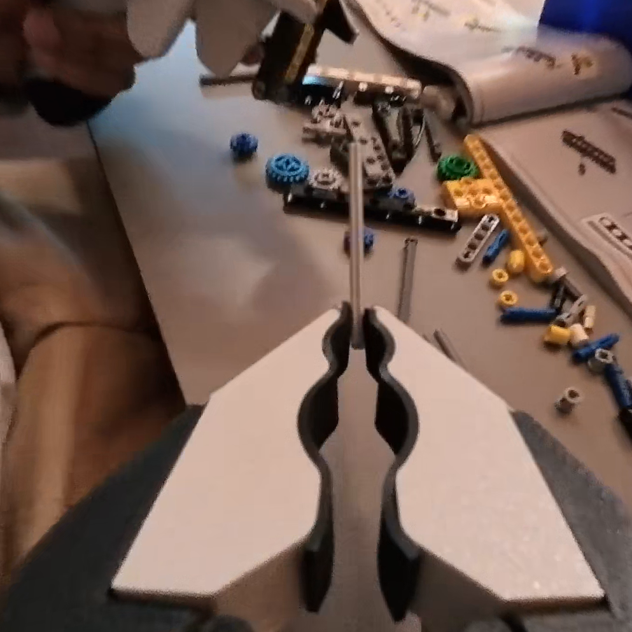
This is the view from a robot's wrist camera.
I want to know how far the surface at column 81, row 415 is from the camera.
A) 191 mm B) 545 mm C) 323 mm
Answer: A
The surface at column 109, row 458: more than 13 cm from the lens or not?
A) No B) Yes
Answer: B
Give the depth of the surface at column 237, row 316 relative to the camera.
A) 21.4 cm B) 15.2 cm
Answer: A
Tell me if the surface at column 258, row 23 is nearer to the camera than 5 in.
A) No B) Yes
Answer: A
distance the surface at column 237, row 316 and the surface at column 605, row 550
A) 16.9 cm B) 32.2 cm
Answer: A
